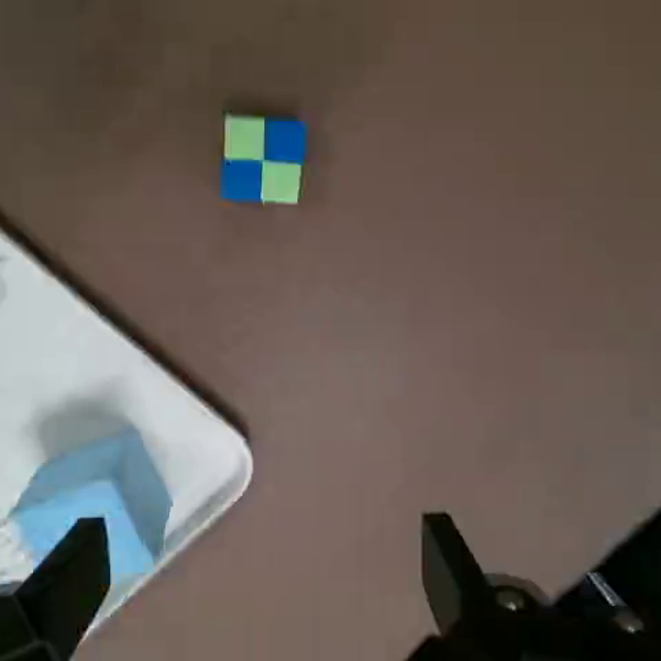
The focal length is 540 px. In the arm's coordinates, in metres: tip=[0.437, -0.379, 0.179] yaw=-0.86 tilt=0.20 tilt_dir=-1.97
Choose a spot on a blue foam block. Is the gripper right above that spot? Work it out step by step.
Blue foam block: at (99, 504)
Spot straight below the gripper: (259, 341)
Offset right in the picture ~ -0.086 m
Offset up in the picture ~ -0.068 m
Picture right, in the arm's axes = (cos(yaw), sin(yaw)) = (cos(-0.86), sin(-0.86)) = (0.652, -0.758)
Picture up, in the arm's axes = (-sin(yaw), cos(yaw)) = (0.758, 0.652)
Move = offset right * picture right + offset up * picture up = -0.086 * (0.652, -0.758) + (-0.068) * (0.758, 0.652) = (-0.108, 0.021) m
Target = tip + move = (0.437, -0.379) + (-0.108, 0.021) = (0.329, -0.358) m
Distance to move = sqrt((-0.108)**2 + 0.021**2) = 0.110 m
Lined up (within 0.02 m)? 0.110 >= 0.02, so no
